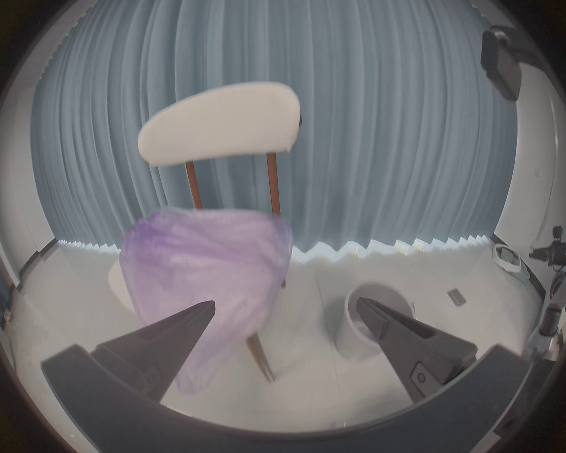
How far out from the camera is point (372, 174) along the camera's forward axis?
73.4 cm

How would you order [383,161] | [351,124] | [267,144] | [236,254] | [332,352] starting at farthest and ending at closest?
[383,161] → [351,124] → [332,352] → [267,144] → [236,254]

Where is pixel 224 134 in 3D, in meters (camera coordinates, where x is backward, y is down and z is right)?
(-0.356, -0.248, -0.158)

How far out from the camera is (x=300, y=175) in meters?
0.708

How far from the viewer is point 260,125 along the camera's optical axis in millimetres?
328

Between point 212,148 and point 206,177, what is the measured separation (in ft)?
1.157

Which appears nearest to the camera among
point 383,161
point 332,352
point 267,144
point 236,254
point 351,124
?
point 236,254

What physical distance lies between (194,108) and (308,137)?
1.474 ft

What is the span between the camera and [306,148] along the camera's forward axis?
623 millimetres

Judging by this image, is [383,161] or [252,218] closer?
[252,218]

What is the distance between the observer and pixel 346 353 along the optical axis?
0.416 m

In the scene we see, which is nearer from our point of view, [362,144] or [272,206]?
[272,206]

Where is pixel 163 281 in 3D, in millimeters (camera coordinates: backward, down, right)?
(-207, 92, -202)

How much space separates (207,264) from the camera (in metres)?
0.247

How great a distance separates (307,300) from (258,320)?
0.545m

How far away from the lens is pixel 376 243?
0.971 m

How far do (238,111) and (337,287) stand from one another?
2.702 feet

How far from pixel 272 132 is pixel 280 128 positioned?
0.022m

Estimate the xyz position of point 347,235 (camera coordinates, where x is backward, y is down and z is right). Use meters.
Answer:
(-0.907, 0.054, 0.394)

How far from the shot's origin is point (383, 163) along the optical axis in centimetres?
66.9

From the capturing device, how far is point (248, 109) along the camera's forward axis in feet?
1.014

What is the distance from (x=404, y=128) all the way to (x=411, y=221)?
0.591 meters

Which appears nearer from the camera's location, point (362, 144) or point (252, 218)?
point (252, 218)
